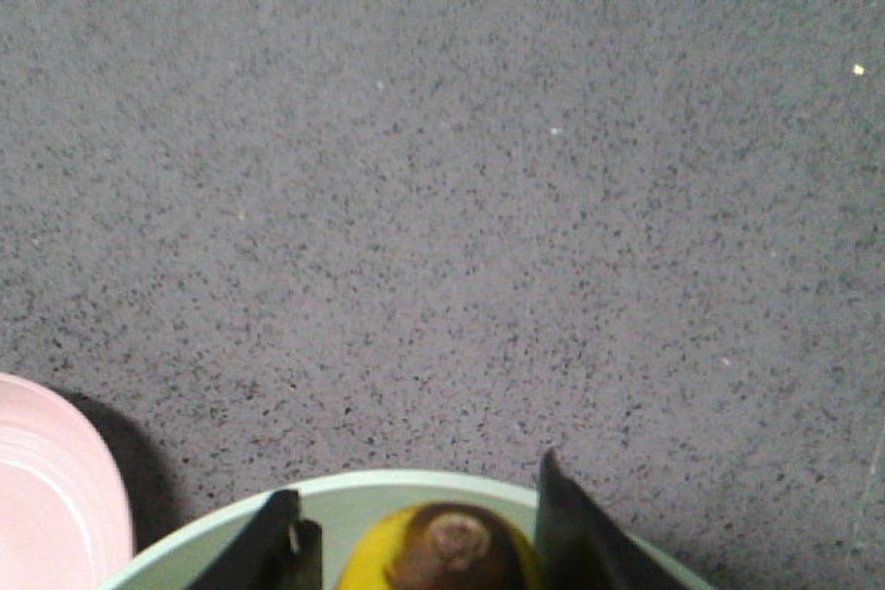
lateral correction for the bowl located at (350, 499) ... left
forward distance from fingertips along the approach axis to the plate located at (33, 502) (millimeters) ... 145
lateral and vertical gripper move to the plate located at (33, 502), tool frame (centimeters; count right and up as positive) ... -15, -9
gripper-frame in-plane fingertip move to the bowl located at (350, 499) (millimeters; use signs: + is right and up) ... -17, -22
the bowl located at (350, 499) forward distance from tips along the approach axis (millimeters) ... 46
